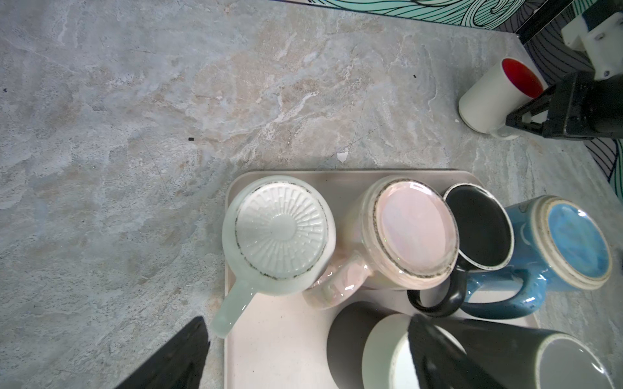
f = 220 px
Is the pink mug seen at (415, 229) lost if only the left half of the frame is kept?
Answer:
yes
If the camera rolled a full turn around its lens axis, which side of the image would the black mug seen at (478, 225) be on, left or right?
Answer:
right
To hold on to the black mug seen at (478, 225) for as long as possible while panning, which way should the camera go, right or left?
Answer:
right
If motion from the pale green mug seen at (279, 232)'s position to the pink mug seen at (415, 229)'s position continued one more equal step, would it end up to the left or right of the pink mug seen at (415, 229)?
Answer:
right
